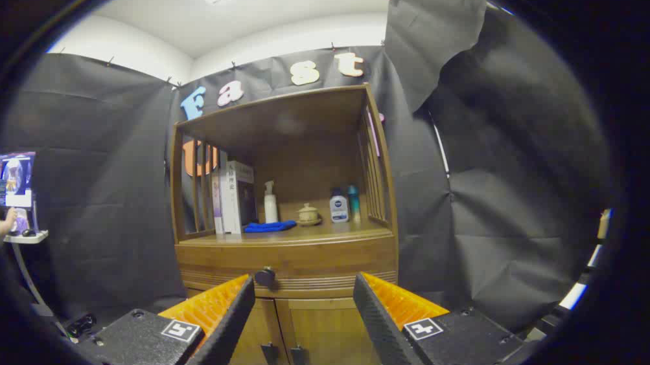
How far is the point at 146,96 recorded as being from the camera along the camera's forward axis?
101.6 cm

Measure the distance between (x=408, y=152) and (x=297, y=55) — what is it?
112.4 centimetres

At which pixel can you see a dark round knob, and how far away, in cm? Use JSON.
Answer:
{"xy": [264, 276], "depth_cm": 35.9}

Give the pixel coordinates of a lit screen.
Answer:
[16,179]

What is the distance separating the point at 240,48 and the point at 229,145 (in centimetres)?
162.1

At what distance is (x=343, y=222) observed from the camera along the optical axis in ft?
2.306

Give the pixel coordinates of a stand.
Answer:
(17,240)

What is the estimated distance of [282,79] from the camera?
4.088 feet

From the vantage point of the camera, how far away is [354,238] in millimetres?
405

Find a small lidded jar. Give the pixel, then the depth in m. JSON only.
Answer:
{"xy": [308, 215], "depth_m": 0.694}

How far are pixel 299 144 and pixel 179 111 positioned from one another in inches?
50.88

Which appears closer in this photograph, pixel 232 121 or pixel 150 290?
pixel 232 121

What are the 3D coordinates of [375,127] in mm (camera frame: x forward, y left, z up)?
(444, -115, 142)

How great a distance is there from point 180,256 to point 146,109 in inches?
55.83

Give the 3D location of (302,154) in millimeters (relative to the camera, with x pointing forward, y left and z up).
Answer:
(805, 84, 124)

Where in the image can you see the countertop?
[331, 233]

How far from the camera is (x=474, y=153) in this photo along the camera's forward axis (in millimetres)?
717

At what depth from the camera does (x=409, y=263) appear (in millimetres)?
926

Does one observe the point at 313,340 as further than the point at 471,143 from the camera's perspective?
No

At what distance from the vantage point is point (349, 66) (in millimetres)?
1176

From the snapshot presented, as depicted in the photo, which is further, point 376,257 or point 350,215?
point 350,215

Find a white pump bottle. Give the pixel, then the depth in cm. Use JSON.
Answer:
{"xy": [271, 202], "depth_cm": 74.0}

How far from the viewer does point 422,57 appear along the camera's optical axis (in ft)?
2.538
